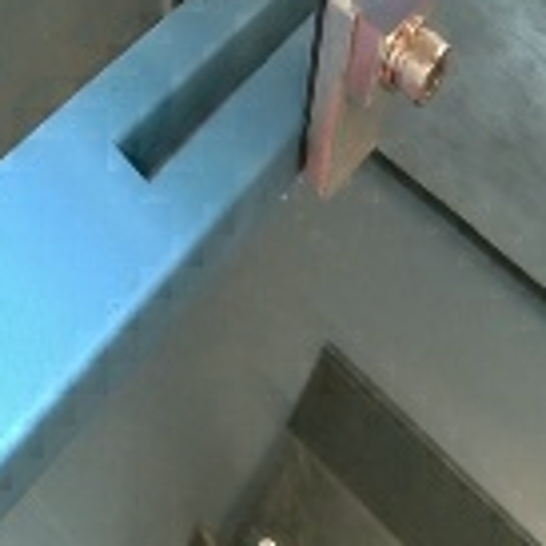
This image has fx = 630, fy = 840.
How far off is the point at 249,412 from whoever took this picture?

Looks like 0.336 m.

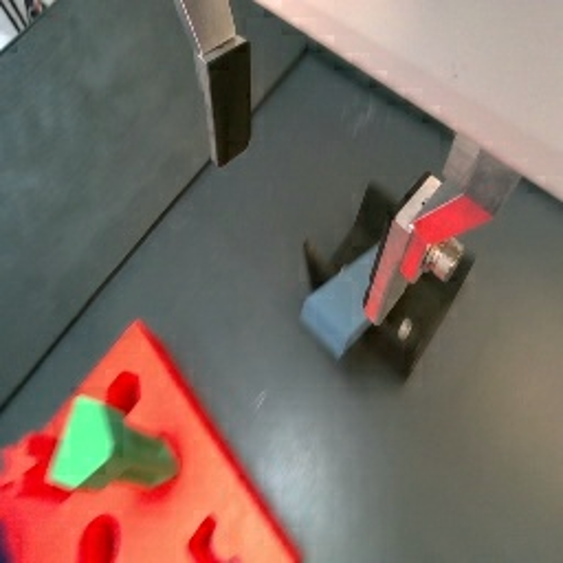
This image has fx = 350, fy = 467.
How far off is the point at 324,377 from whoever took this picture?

Looks like 0.350 m.

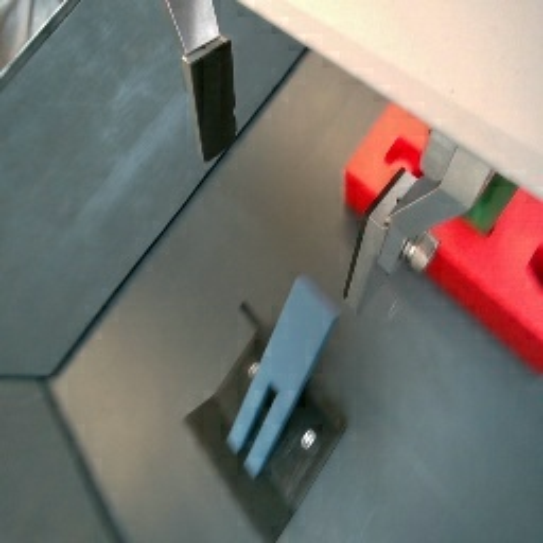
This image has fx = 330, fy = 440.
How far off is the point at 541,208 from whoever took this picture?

Looks like 0.296 m.

